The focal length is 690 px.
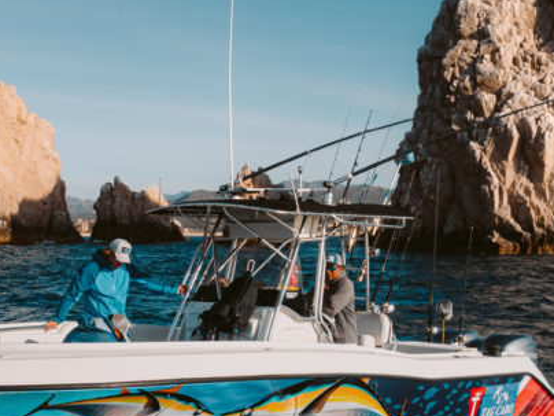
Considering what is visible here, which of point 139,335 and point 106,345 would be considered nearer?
point 106,345

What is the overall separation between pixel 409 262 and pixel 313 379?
34678 mm

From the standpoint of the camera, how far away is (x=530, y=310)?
1797 centimetres

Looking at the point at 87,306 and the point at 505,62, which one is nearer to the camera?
the point at 87,306

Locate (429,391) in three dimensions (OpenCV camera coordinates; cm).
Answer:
(137, 169, 637)

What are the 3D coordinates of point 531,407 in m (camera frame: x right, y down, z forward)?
(2.76, 2.21, 7.79)

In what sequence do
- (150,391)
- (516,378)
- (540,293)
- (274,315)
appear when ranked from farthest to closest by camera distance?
(540,293) > (516,378) > (274,315) > (150,391)

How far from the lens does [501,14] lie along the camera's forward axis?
55.3m

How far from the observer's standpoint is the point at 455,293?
74.7 ft

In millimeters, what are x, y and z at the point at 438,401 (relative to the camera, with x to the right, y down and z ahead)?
(1476, 1818, 6498)

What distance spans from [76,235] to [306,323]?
74151 millimetres

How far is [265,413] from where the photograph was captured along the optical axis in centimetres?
540

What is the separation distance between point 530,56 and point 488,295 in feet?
120

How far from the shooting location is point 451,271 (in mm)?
32743

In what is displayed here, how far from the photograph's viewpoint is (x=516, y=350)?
25.3 ft

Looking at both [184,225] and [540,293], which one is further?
[540,293]

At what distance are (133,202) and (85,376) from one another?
75.0 metres

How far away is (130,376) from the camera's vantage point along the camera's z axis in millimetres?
4816

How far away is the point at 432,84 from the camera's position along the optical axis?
2332 inches

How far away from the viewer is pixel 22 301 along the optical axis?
17.6 metres

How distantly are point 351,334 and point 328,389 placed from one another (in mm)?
1464

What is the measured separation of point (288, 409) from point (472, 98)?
49031 millimetres

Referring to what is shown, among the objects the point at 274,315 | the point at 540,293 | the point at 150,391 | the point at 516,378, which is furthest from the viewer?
the point at 540,293
